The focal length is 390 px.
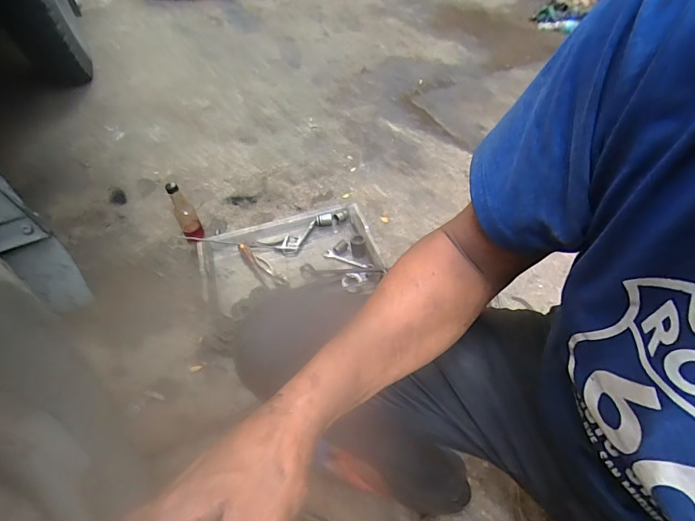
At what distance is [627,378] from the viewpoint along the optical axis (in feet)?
0.81

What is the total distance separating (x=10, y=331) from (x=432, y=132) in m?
1.35

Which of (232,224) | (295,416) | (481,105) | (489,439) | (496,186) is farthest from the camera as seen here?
(481,105)

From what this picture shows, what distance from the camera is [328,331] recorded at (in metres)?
0.41

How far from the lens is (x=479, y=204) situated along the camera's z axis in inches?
12.40

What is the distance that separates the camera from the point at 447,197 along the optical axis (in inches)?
46.53

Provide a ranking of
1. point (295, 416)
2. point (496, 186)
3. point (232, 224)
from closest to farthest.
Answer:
point (295, 416) < point (496, 186) < point (232, 224)

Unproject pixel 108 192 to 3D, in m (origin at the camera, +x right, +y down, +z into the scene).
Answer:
(-0.780, -0.222, 1.275)

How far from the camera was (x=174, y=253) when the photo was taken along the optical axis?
106.7 centimetres

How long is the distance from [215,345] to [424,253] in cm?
65.8

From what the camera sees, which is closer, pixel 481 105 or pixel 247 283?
pixel 247 283

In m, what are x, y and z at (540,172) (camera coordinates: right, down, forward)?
(0.130, -0.060, 0.264)

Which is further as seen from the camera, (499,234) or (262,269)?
(262,269)

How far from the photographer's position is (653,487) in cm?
24.8

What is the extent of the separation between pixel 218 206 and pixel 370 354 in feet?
3.38

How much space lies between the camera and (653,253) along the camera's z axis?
21.1 cm

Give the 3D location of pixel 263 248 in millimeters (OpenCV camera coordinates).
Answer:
(-227, -34, 1058)

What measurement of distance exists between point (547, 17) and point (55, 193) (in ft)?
7.82

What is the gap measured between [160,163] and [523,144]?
1344 mm

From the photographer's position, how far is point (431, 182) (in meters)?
1.24

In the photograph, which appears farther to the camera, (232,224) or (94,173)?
(94,173)

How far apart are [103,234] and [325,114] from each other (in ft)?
2.91

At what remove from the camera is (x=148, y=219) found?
1.17 meters
